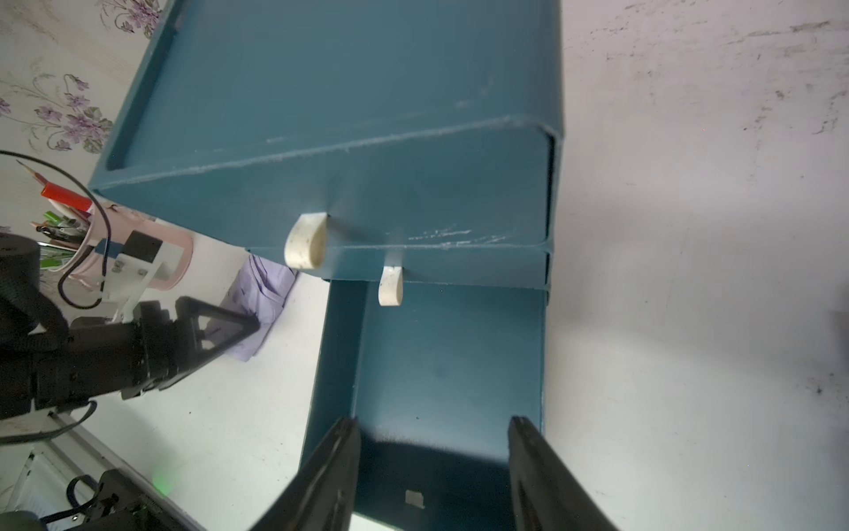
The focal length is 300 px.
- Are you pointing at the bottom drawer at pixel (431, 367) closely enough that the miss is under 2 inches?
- no
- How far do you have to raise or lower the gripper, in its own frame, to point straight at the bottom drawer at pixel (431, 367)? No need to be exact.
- down 4 inches
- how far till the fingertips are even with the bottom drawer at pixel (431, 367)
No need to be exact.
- 6 inches
